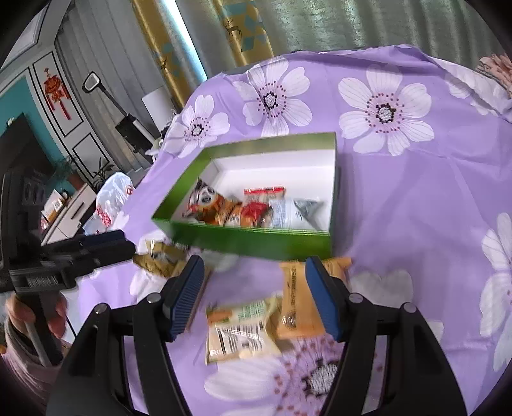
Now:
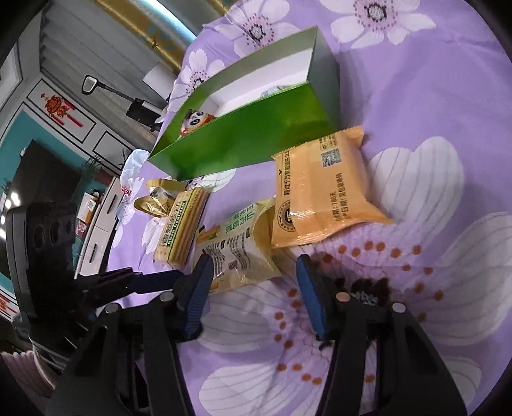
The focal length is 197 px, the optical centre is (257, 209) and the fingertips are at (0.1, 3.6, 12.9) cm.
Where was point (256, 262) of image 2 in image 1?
[266, 347]
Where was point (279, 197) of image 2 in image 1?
[285, 304]
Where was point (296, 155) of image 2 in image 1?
[301, 276]
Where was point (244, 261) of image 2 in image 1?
[256, 345]
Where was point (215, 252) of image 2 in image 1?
[230, 333]
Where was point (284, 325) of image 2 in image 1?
[281, 383]
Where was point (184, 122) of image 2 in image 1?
[193, 193]
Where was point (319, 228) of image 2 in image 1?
[312, 331]
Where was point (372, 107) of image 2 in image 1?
[362, 232]
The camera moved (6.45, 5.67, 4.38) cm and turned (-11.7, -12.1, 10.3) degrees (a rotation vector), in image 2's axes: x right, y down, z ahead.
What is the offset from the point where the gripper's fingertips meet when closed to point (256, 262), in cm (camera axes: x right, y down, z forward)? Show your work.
Same point in image 1: (266, 347)
Lens distortion: too large to triangulate
Depth ≈ 12.7 cm
Right of the camera = (x - centre x) * depth / focal length = (256 - 257) * 12.7 / 197 = -0.1 cm
Down from the camera = (y - centre y) * depth / focal length = (262 - 209) * 12.7 / 197 = 3.4 cm
From the fingertips = (right, down, depth) - fingertips = (-0.1, 3.4, 12.7) - (0.1, 3.6, 12.9) = (-0.2, -0.2, -0.2) cm
Would the fingertips close on that exact spot? yes
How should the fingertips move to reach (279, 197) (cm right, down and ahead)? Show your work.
Same point in image 1: (285, 304)
Lens distortion: too large to triangulate
Depth ≈ 13.5 cm
Right of the camera = (x - centre x) * depth / focal length = (279 - 257) * 13.5 / 197 = 1.5 cm
Down from the camera = (y - centre y) * depth / focal length = (197 - 209) * 13.5 / 197 = -0.8 cm
From the fingertips = (right, down, depth) - fingertips = (1.5, -0.8, 13.5) - (0.1, 3.6, 12.9) = (1.4, -4.4, 0.6) cm
Would the fingertips close on that exact spot? no
